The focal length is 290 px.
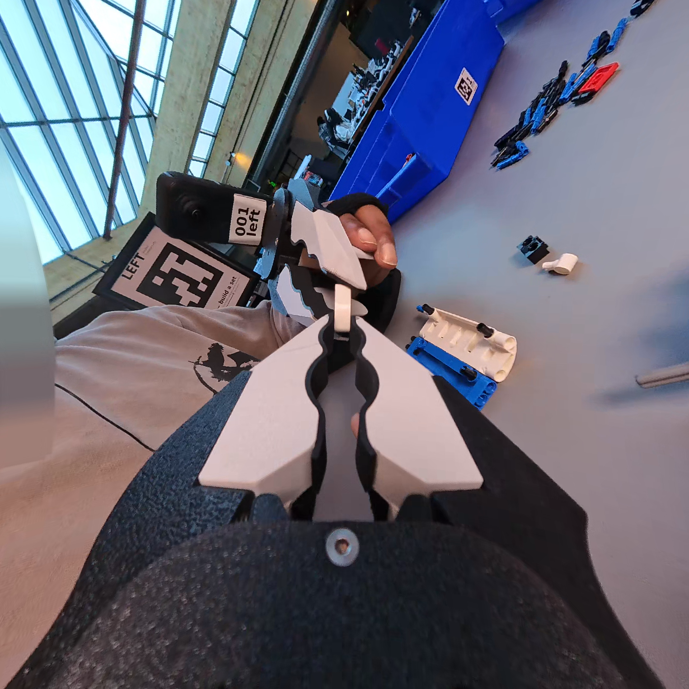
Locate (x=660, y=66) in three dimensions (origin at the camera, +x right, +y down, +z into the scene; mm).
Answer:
(182, -160, 166)

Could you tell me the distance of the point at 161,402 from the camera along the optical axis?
29.7 cm

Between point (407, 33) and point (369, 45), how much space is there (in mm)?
734

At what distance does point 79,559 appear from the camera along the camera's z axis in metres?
0.186

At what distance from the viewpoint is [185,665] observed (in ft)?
0.125

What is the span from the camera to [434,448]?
0.071 metres

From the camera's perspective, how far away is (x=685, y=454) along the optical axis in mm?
88

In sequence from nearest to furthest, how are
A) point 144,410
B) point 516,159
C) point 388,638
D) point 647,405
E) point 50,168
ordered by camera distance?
1. point 388,638
2. point 647,405
3. point 516,159
4. point 144,410
5. point 50,168

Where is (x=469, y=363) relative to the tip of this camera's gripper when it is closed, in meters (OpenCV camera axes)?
(0.074, 0.026, 0.019)

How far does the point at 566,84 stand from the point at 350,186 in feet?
1.137

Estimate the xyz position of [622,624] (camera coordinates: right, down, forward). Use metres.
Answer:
(0.080, 0.080, 0.083)

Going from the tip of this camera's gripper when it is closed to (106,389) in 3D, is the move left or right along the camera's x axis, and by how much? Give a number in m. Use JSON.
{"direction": "left", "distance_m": 0.238}

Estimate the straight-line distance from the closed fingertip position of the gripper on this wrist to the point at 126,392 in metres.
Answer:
0.269

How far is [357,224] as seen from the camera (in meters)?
0.187

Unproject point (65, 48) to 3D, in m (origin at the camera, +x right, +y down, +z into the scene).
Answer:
(-3.872, -4.096, 4.007)

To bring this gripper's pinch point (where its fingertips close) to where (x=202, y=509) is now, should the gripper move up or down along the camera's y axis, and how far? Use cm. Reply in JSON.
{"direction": "down", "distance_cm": 4.8}

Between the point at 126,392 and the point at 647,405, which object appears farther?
the point at 126,392

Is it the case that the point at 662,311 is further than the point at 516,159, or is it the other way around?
the point at 516,159

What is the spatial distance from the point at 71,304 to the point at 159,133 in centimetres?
292.8

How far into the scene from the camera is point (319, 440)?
2.87 inches

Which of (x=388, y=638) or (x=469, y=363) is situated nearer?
(x=388, y=638)

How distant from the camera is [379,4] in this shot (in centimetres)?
476.1

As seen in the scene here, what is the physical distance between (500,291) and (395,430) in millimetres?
156

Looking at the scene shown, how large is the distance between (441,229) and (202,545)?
1.075 feet

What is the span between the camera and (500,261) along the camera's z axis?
0.204m

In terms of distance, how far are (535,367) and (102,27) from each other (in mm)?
7147

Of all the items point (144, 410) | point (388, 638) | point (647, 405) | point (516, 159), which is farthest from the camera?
point (144, 410)
